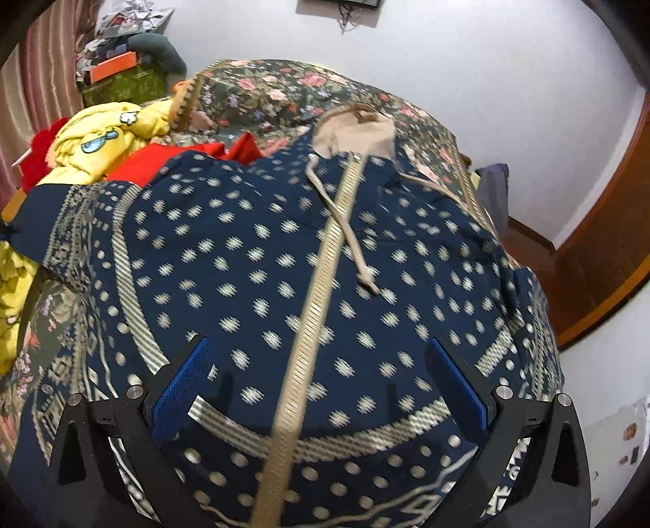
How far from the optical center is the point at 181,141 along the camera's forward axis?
419 millimetres

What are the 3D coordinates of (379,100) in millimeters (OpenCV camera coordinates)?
(158, -427, 519)

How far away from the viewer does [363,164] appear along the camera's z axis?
0.225 meters

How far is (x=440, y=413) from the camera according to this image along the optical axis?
14.4 cm

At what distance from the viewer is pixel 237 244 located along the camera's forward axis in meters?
0.200

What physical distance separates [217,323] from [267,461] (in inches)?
3.90

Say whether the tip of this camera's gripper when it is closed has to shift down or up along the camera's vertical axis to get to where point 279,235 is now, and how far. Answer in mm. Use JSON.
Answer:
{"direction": "up", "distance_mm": 64}

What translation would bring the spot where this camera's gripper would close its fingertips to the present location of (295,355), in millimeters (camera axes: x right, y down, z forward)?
(-15, 21, 30)

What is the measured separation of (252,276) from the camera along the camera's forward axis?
189mm

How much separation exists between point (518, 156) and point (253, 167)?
1650 mm

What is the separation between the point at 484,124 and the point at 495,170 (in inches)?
10.92

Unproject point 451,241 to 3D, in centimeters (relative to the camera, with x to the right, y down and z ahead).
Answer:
(12.7, -2.5, 21.3)

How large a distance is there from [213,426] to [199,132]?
52.8 centimetres

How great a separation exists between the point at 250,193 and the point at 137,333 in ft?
0.521

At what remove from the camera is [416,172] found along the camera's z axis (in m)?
0.314

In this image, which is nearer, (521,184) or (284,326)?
(284,326)

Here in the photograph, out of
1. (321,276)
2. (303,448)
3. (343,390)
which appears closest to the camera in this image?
(303,448)

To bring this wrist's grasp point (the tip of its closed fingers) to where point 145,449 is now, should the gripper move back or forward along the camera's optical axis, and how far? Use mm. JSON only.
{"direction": "back", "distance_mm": 89}

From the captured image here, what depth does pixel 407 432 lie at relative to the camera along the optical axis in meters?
0.133

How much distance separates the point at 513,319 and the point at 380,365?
0.501 ft

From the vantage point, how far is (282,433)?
0.410 feet

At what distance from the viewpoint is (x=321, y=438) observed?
125 mm

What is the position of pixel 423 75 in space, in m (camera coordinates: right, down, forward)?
(0.553, -1.004, 0.929)

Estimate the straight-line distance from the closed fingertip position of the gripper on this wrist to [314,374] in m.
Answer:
0.040

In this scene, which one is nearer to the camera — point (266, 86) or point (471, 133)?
point (266, 86)

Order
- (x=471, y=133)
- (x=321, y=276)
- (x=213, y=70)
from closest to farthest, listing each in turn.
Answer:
(x=321, y=276) → (x=213, y=70) → (x=471, y=133)

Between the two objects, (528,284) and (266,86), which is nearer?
(528,284)
